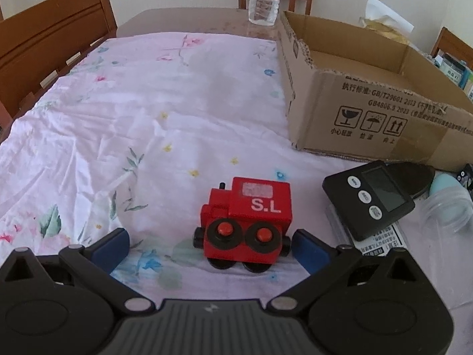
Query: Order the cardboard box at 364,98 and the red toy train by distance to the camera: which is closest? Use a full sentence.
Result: Weighing the cardboard box at 364,98 against the red toy train for camera distance, the nearer is the red toy train.
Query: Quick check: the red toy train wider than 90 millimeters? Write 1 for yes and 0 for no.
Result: 0
